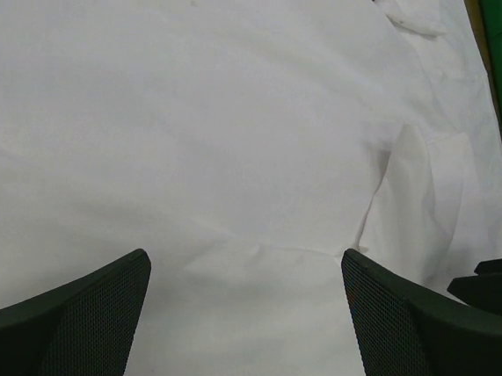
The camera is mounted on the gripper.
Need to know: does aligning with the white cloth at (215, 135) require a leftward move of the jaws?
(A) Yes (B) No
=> A
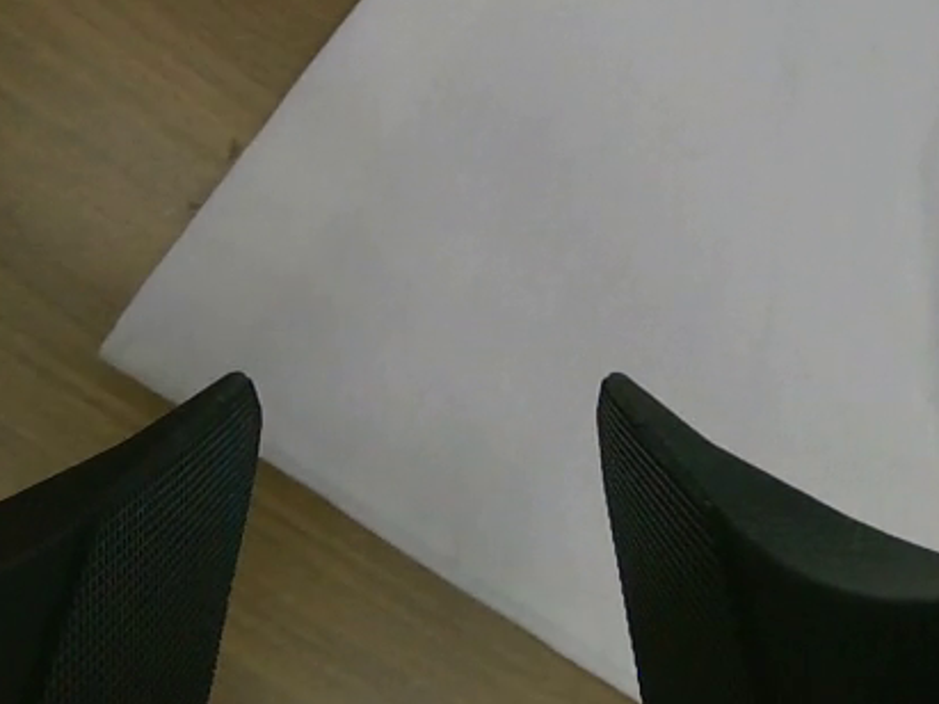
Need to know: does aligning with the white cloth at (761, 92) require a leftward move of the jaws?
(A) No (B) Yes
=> A
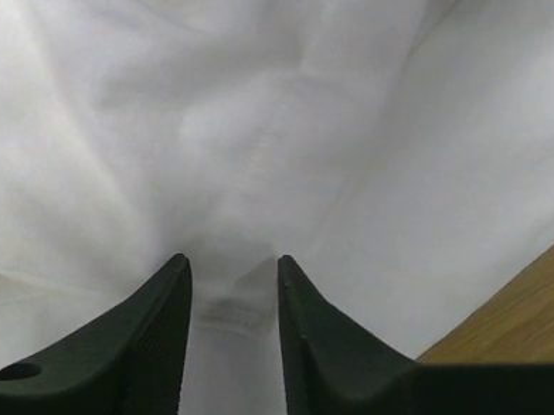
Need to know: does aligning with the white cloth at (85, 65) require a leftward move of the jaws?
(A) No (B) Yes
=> B
